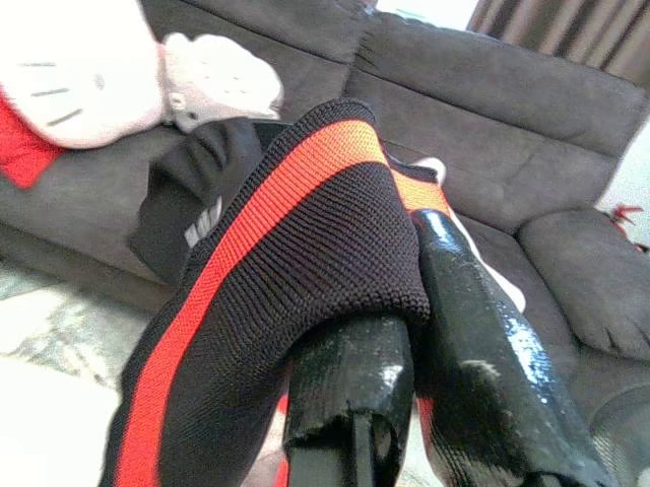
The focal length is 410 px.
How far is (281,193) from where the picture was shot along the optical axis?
0.076 m

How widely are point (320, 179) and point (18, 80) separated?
937 millimetres

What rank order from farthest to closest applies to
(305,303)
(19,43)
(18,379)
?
(18,379), (19,43), (305,303)

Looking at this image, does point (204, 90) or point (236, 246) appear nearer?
point (236, 246)

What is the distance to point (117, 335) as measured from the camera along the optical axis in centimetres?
108.4

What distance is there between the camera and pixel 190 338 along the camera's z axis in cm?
8.7

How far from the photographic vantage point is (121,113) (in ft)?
2.957

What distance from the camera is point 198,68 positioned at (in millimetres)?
1020

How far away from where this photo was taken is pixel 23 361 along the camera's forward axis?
945 mm

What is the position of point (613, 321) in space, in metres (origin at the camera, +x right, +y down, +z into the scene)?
(0.622, 0.176, 0.895)

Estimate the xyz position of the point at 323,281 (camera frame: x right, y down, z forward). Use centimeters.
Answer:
(-0.1, 0.6, 6.1)

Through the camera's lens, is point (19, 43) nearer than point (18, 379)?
Yes

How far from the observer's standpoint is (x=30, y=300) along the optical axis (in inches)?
42.56

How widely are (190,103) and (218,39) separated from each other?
0.632 feet

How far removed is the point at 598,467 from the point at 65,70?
0.990 m

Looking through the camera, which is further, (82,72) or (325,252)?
(82,72)

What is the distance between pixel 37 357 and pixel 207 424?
1.130 meters

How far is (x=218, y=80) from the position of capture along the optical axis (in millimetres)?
1023

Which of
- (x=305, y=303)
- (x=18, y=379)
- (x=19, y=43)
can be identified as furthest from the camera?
(x=18, y=379)

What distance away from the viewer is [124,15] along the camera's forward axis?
94.3cm

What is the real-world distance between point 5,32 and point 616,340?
4.418ft

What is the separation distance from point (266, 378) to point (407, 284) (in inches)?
1.09

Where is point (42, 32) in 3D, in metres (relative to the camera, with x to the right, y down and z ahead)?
(-0.537, -0.391, 0.774)
